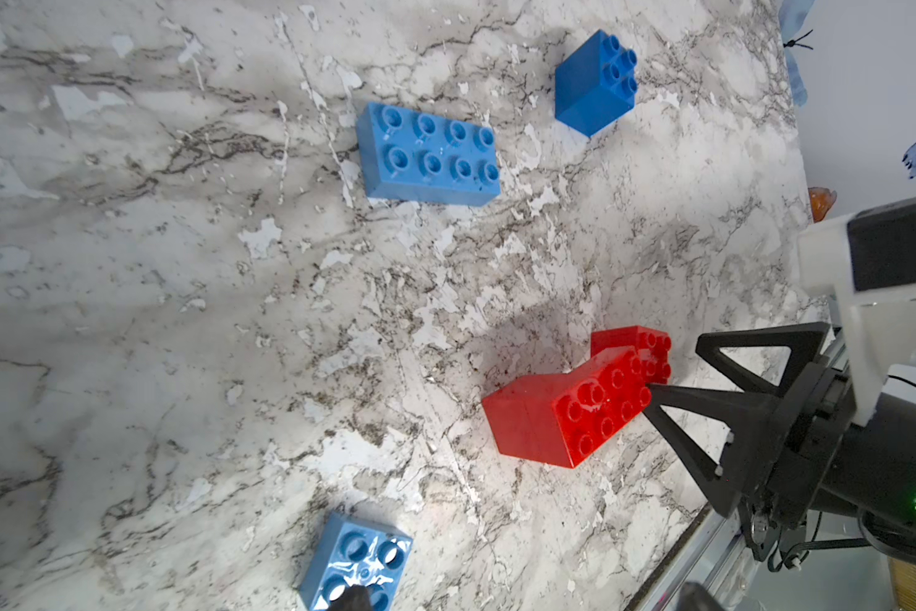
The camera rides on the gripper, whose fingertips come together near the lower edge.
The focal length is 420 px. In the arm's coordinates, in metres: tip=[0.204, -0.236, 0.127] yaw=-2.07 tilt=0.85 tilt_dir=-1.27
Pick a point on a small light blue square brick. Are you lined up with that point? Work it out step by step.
Small light blue square brick: at (361, 554)
Where the gripper would land if it went straight down: (354, 508)
Gap right in the picture ≈ -0.003 m
Gap up in the picture ≈ -0.013 m
Picture right, in the arm's axes = (cos(yaw), sin(yaw)) = (cos(-2.07), sin(-2.07)) = (-0.479, -0.878)
Picture up, in the arm's axes = (-sin(yaw), cos(yaw)) = (0.878, -0.479)
Move = gap right · picture right + gap up · picture up = -0.003 · (-0.479, -0.878) + (-0.013) · (0.878, -0.479) = (-0.010, 0.009) m
New position = tip + move = (0.204, -0.236) + (-0.010, 0.009) = (0.194, -0.227) m
Distance to move = √((-0.010)² + 0.009²) = 0.013 m
Lined up (within 0.02 m)? 0.013 < 0.02, so yes
